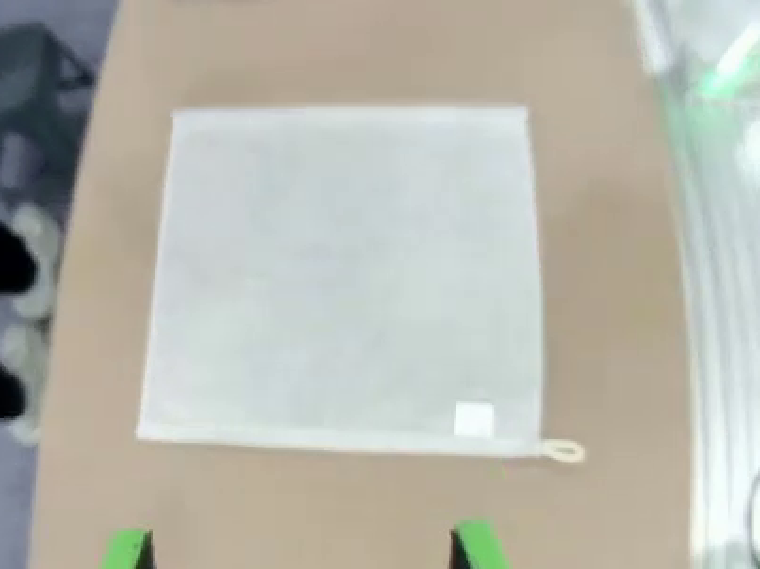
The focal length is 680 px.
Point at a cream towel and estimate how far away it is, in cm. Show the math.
Position in the image: (346, 276)
Opposite edges: (157, 268), (538, 282)
Apparent span = sqrt((538 - 157)^2 + (282 - 268)^2) = 381 px
Actual span: about 35.3 cm
Depth = focal length * actual span / apparent span = 680 * 35.3 / 381 = 63.0 cm
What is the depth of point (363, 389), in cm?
58.5
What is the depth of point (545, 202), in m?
0.600
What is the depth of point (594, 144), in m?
0.607
